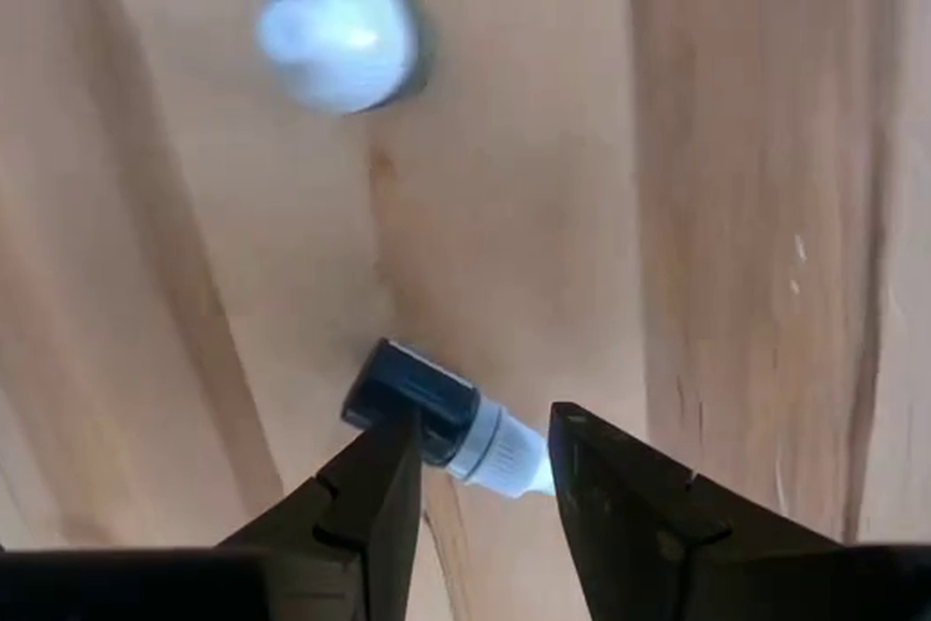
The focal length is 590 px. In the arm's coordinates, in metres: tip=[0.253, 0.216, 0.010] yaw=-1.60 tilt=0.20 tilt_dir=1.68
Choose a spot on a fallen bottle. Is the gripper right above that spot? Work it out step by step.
Fallen bottle: at (445, 426)
Where the gripper would land: (502, 380)
Error right in the picture ~ -0.009 m
Error up in the picture ~ -0.001 m
Picture right, in the arm's axes = (cos(yaw), sin(yaw)) = (cos(-1.60), sin(-1.60)) = (-0.029, -1.000)
Picture up, in the arm's axes = (-sin(yaw), cos(yaw)) = (1.000, -0.029)
Move = error right * picture right + error up * picture up = -0.009 * (-0.029, -1.000) + (-0.001) * (1.000, -0.029) = (-0.001, 0.009) m
New position = tip + move = (0.253, 0.216) + (-0.001, 0.009) = (0.252, 0.225) m
Distance to move = sqrt((-0.001)**2 + 0.009**2) = 0.009 m
Lined up (within 0.02 m)? 0.009 < 0.02, so yes
